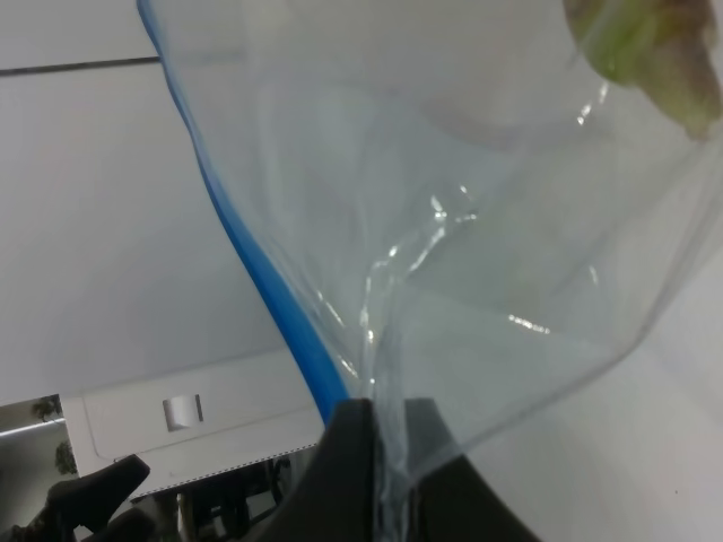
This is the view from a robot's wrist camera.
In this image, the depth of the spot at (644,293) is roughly 10.3 inches.
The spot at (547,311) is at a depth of 12.0 inches.
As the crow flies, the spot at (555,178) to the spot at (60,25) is 21.7 inches.
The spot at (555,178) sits 11.7 inches from the camera.
